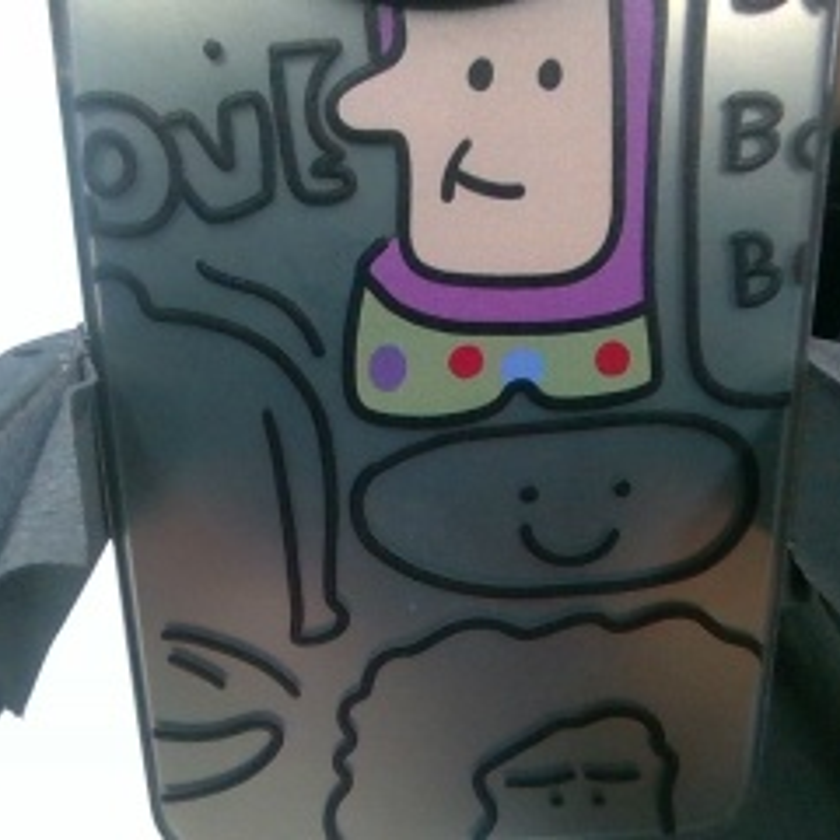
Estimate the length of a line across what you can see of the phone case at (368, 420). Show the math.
Physical span ≈ 7.2 cm
Opposite edges: (106, 420), (789, 420)
Apparent span = 789 - 106 = 683 px
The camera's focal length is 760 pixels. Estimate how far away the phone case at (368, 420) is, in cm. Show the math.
Distance = focal length × physical span / apparent span = 760 × 7.2 / 683 = 8.0 cm
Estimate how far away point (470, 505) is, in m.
0.08
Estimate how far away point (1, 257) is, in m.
0.25
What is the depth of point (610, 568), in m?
0.08
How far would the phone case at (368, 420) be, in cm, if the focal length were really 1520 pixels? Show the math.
Distance = focal length × physical span / apparent span = 1520 × 7.2 / 683 = 16.0 cm
